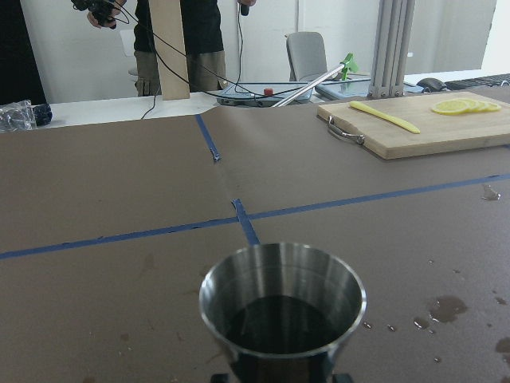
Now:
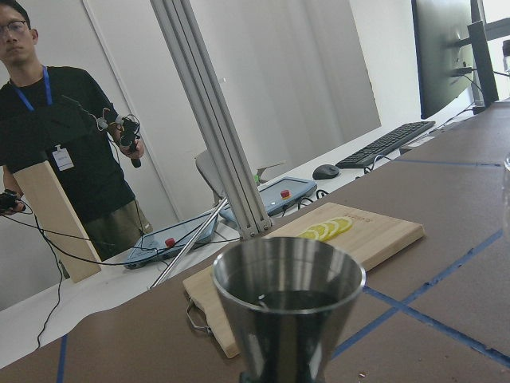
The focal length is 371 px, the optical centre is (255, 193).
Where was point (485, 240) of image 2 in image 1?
out of view
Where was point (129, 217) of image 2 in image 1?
[214, 66]
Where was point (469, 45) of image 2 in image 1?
out of view
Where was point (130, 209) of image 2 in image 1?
[217, 58]
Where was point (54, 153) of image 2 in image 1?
out of view
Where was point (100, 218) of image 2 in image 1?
[190, 54]
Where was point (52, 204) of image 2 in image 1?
[169, 13]
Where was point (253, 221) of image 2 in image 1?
[389, 82]
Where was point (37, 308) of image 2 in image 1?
[128, 107]
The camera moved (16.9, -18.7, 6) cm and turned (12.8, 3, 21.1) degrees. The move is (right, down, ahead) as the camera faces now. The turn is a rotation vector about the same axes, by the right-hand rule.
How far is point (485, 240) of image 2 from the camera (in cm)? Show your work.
Same point in image 1: out of view, so can't triangulate
Depth ≈ 48.3 cm
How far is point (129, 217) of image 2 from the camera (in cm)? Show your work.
Same point in image 1: (214, 66)
Lens distortion: small
Without the rotation = (214, 66) rotated by (-12.8, -3, -21.1) degrees = (170, 176)
Parallax in x = 170 - 129 = 41 px
Pixels from centre = 170 - 255 = -85 px
Depth = (focal length × move right - pixels from centre × move ahead) / parallax = (371 × 16.9 - (-85) × 6) / 41 = (6269.9 - (-510)) / 41 = 6779.9 / 41 = 165.4 cm
